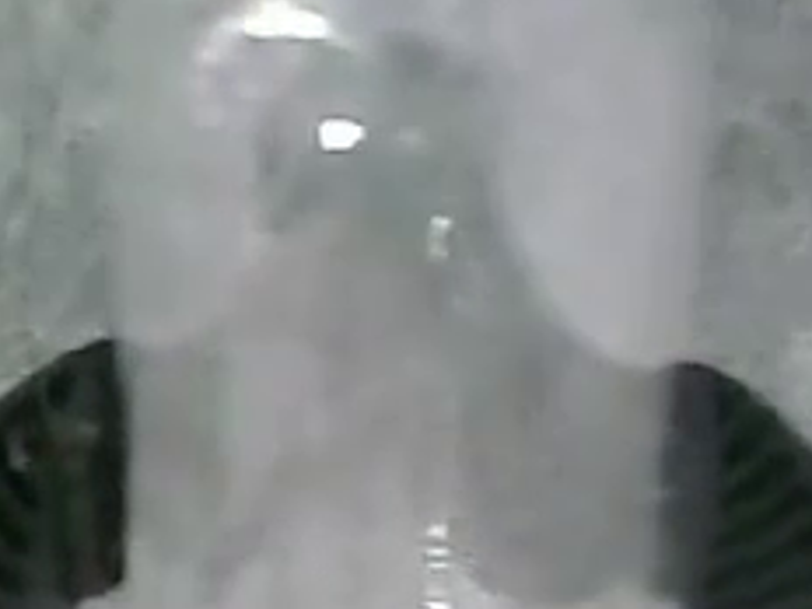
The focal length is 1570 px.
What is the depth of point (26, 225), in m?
0.145
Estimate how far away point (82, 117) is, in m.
0.142
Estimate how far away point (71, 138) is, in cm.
14.3
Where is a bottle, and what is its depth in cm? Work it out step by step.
Position in the image: (411, 110)
Edge pixels: (117, 276), (694, 276)
Span in the image = 694 - 117 = 577 px
Physical span ≈ 5.3 cm
Distance from the camera = focal length × physical span / span in the image = 1570 × 5.3 / 577 = 14.4 cm
